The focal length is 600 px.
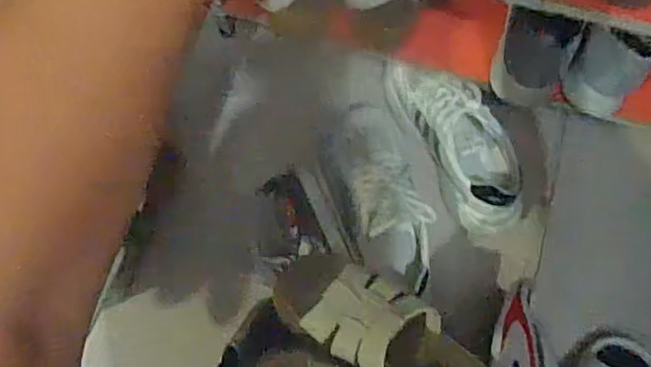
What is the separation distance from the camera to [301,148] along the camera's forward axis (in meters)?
0.794

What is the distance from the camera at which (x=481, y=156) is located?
0.722 metres

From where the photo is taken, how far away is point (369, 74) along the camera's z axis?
78.2 cm

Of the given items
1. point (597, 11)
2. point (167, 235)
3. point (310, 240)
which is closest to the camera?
point (597, 11)

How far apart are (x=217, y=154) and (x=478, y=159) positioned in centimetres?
32.4

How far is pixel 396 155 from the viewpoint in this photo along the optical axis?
691 mm

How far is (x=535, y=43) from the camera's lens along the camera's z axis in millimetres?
671

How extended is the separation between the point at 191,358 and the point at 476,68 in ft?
1.663

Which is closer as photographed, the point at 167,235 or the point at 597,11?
the point at 597,11

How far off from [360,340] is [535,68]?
369mm

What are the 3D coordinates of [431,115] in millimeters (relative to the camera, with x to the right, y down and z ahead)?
(121, -77, 683)

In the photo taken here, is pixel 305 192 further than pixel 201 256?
No

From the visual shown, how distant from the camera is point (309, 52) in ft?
2.544

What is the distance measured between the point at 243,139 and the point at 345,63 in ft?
0.536

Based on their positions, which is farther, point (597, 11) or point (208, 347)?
point (208, 347)

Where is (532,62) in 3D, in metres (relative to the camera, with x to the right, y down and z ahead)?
(0.235, -0.137, 0.679)

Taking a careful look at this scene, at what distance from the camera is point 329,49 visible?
776 millimetres

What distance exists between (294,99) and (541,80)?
0.305 metres

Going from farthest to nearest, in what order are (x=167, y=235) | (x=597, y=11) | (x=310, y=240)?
(x=167, y=235) > (x=310, y=240) > (x=597, y=11)

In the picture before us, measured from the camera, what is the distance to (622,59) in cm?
64.7

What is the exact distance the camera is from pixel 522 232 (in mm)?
758

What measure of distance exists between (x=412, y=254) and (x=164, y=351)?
32.4 centimetres

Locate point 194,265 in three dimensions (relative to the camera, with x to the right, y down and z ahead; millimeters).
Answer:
(-163, 103, 747)
